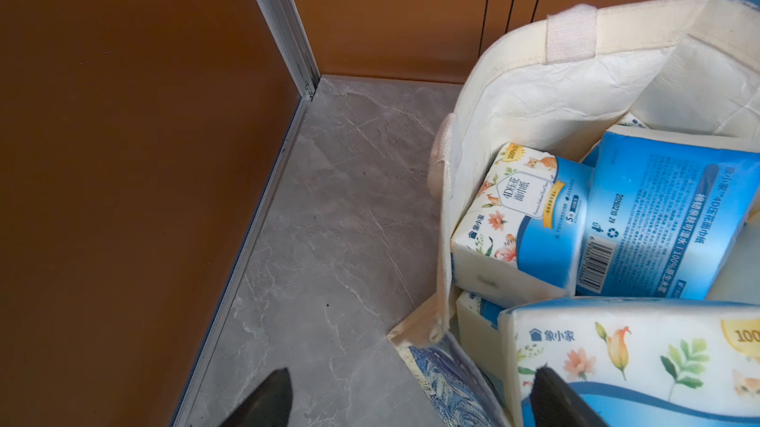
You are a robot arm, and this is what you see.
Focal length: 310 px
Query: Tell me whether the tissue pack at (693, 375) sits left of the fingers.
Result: nope
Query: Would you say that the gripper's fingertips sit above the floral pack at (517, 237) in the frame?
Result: nope
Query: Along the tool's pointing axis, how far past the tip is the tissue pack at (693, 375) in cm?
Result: 3.7 centimeters
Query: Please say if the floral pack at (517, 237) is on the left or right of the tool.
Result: right
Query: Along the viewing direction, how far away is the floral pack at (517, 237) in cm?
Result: 23.5 centimeters
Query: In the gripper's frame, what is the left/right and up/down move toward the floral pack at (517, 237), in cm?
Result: 7.7 centimeters right, 3.5 centimeters down
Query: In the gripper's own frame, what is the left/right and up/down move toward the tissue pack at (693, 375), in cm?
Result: 13.3 centimeters right, 4.6 centimeters down
